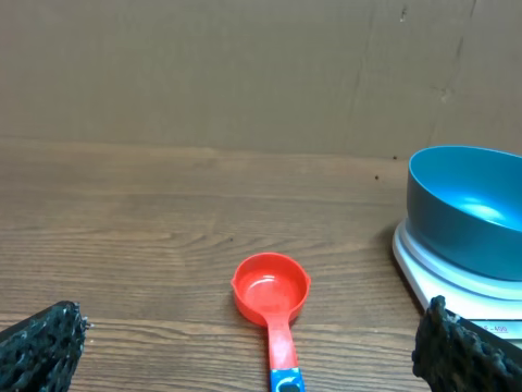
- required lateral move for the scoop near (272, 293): Right.
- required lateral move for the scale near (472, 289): Right.
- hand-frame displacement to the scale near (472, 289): Right 188 mm, then down 133 mm, then forward 167 mm.
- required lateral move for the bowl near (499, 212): Right.
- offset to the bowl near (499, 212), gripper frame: Right 267 mm, then down 112 mm, then forward 267 mm.
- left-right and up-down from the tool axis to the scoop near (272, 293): Right 15 mm, then down 144 mm.
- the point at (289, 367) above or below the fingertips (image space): Below.
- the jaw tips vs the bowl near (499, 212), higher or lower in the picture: Lower.
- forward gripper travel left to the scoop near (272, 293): 174 mm.
